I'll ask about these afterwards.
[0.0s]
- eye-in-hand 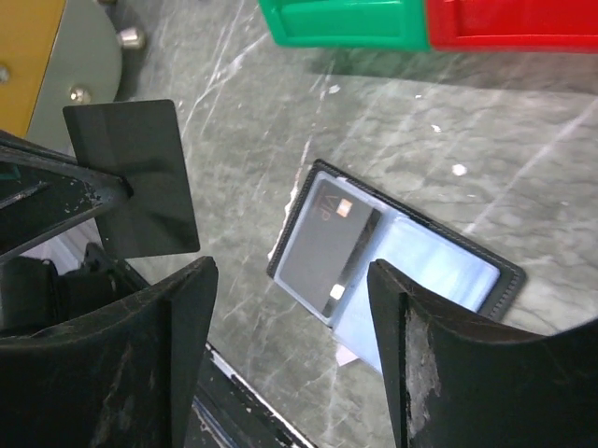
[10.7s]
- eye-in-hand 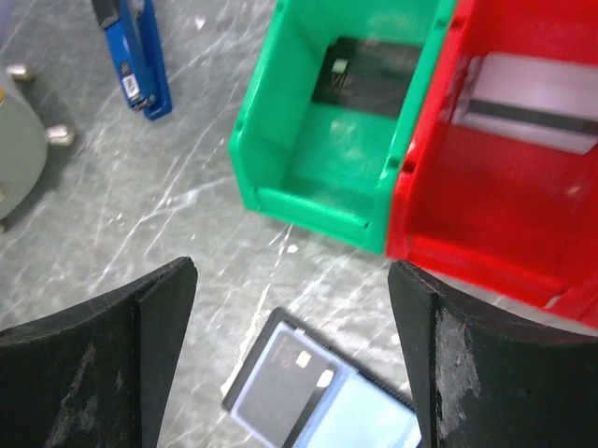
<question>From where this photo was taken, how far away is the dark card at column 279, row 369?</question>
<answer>approximately 30.6 cm</answer>
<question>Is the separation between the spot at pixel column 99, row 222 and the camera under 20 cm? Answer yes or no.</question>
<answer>no</answer>
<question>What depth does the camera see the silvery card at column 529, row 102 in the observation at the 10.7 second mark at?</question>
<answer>approximately 26.0 cm</answer>
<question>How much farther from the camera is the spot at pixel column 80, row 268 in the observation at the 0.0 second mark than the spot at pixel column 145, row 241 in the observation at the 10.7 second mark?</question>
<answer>14.3 cm</answer>
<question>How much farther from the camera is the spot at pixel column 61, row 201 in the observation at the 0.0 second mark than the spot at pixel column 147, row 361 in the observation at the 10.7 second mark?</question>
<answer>7.7 cm</answer>
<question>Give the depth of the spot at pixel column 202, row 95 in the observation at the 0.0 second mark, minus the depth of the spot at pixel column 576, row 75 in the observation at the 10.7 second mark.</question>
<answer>12.5 cm</answer>
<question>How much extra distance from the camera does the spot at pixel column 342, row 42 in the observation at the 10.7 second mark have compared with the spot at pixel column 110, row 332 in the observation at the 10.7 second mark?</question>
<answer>approximately 23.2 cm</answer>
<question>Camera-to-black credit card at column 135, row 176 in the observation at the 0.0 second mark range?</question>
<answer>approximately 19.2 cm</answer>
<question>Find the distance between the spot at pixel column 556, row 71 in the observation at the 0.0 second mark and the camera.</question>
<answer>approximately 18.5 cm</answer>
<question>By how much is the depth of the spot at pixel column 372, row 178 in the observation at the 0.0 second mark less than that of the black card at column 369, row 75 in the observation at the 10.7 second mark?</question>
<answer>5.8 cm</answer>
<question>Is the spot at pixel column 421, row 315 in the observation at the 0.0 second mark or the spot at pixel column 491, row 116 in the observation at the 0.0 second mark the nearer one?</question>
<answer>the spot at pixel column 421, row 315 in the observation at the 0.0 second mark</answer>
